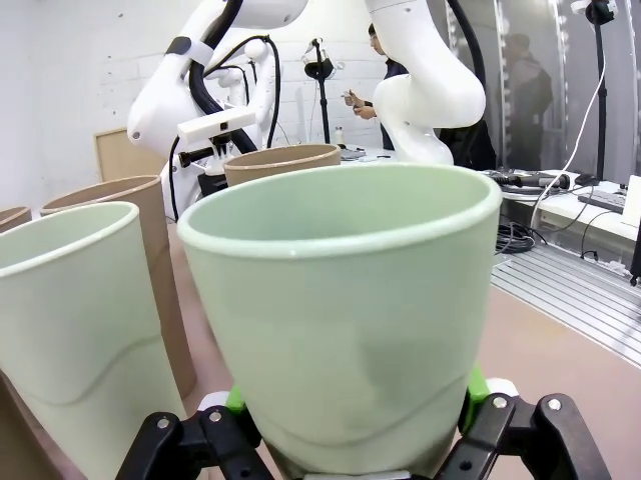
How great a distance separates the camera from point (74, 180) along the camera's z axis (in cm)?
258.6

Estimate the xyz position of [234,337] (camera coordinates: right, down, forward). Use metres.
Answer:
(-0.019, 0.019, 0.074)

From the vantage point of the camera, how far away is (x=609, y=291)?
1.810ft

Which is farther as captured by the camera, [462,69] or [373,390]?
[462,69]

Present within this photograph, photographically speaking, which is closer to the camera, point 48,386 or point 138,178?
point 48,386

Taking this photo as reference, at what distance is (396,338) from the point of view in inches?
2.59

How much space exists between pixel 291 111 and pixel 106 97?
168.9cm

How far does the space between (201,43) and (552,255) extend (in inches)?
32.95

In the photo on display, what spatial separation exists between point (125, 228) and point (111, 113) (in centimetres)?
334.3

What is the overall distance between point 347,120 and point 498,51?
163.8 cm

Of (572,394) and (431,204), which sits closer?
(431,204)

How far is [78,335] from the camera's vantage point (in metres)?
0.096

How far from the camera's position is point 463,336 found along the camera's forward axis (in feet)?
0.245

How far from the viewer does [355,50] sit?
329.1 centimetres

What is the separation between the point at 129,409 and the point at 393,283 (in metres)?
0.120

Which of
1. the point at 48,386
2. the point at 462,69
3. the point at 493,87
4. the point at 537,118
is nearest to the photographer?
the point at 48,386

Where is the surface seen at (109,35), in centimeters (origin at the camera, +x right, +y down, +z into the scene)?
(-188.1, -186.4, 240.5)

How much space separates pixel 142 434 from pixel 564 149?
331.4cm

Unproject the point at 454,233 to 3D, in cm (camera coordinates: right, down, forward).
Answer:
(2.3, -0.2, 6.0)

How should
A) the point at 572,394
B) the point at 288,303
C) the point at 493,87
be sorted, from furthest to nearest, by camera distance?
the point at 493,87 → the point at 572,394 → the point at 288,303

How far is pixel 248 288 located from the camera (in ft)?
0.210

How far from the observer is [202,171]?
13.82 inches

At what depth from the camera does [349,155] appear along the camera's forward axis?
235.1 centimetres
